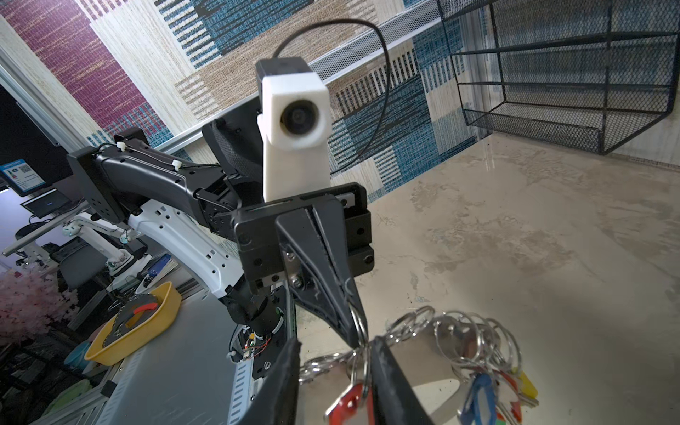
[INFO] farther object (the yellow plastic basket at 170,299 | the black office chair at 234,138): the yellow plastic basket
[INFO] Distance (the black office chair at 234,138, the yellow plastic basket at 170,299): 73.8 centimeters
